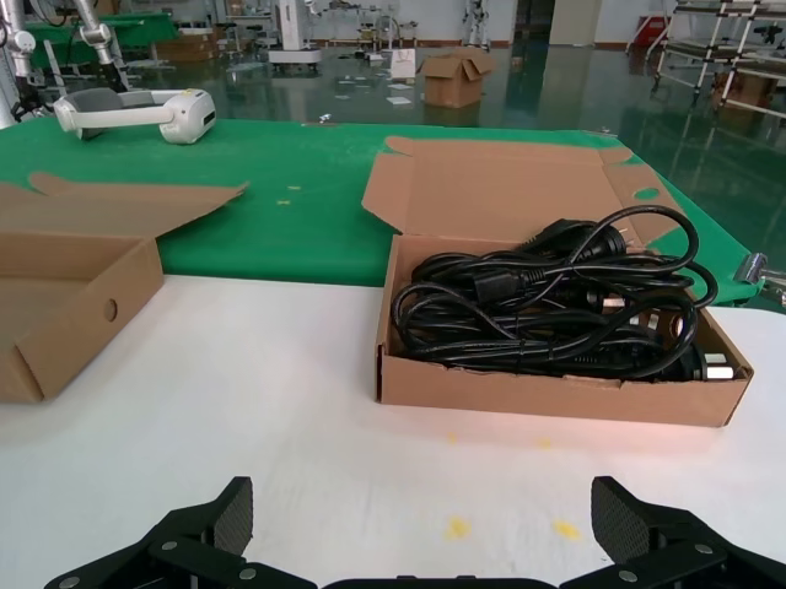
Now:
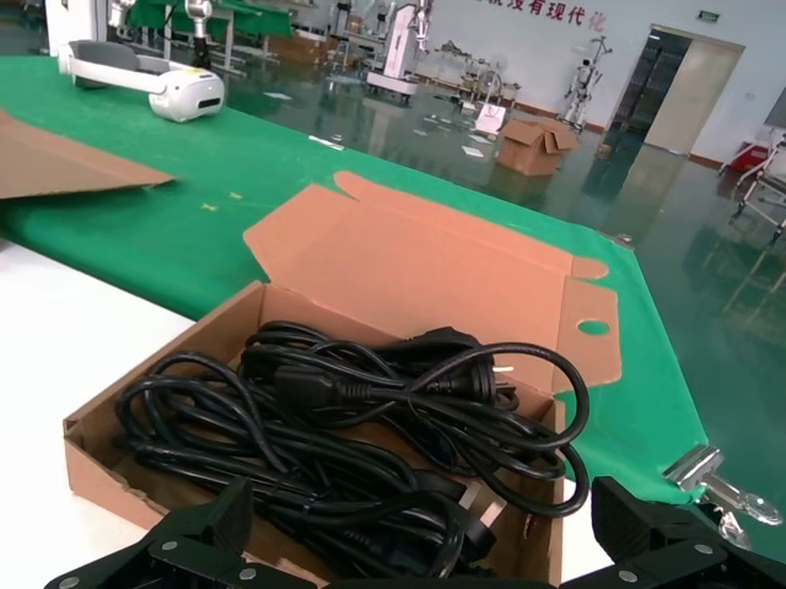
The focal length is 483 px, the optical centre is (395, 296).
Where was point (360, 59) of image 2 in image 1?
[252, 41]
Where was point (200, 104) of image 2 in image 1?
[204, 121]
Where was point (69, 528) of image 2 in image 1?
[396, 421]
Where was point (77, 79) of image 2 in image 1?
[84, 131]
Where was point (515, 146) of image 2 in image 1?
[438, 83]
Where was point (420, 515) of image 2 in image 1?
[626, 329]
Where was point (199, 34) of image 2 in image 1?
[105, 60]
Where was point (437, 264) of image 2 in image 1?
[506, 185]
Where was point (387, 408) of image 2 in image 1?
[558, 280]
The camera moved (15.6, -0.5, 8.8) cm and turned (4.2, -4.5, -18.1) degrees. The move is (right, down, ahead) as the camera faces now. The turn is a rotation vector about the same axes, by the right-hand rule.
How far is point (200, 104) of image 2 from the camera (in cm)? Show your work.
In image 1: (204, 121)
Lens distortion: small
Corrected for the turn = (204, 121) rotated by (-4.2, 4.5, 18.1) degrees = (305, 121)
Parallax in x = 305 - 200 = 105 px
Pixels from centre = 305 - 395 = -90 px
Depth = (focal length × move right - pixels from centre × move ahead) / parallax = (483 × 15.6 - (-90) × 8.8) / 105 = (7534.8 - (-792)) / 105 = 8326.8 / 105 = 79.3 cm
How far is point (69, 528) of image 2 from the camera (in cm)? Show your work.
In image 1: (396, 421)
Lens distortion: small
Corrected for the turn = (396, 421) rotated by (-4.2, 4.5, 18.1) degrees = (388, 459)
Parallax in x = 388 - 69 = 319 px
Pixels from centre = 388 - 395 = -7 px
Depth = (focal length × move right - pixels from centre × move ahead) / parallax = (483 × 15.6 - (-7) × 8.8) / 319 = (7534.8 - (-61.6)) / 319 = 7596.4 / 319 = 23.8 cm
